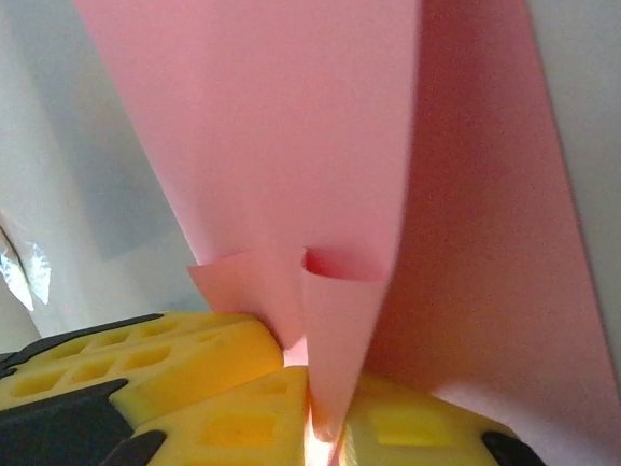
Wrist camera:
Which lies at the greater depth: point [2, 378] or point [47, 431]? Point [2, 378].
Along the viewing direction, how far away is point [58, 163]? 186 mm.
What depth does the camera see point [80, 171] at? 170 mm.
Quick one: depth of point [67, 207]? 206 mm.
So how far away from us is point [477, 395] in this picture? 71 mm.
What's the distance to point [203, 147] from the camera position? 102 mm.
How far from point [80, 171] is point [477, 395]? 164 mm.
